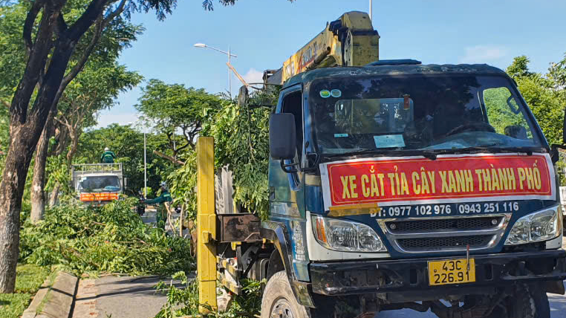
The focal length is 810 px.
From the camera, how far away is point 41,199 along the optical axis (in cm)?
2374

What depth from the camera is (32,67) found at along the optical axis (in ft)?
42.1

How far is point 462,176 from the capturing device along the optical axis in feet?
19.9

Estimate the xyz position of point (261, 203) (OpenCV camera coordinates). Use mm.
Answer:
(-201, 417, 7559)

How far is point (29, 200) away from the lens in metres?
33.0

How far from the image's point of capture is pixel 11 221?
1235cm

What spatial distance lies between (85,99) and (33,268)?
26.6 metres

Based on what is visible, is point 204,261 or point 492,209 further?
point 204,261

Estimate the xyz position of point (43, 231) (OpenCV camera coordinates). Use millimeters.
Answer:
(-5440, 1649, 18783)

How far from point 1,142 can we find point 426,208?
35.1 m

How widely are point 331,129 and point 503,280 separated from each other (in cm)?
176

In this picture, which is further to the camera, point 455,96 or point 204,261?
point 204,261

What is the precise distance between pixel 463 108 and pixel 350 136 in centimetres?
104

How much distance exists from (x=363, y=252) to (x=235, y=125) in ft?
9.29

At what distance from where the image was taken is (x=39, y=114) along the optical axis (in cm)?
1260

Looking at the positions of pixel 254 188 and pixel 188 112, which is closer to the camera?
pixel 254 188

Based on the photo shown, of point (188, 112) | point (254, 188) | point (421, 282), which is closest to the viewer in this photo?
point (421, 282)

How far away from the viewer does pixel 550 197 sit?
6225 millimetres

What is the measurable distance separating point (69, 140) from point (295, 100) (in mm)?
45679

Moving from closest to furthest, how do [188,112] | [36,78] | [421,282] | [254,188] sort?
1. [421,282]
2. [254,188]
3. [36,78]
4. [188,112]

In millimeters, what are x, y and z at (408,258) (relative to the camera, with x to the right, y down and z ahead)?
(928, 731, 5956)

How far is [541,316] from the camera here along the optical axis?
21.4 feet

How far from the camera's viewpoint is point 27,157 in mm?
12562
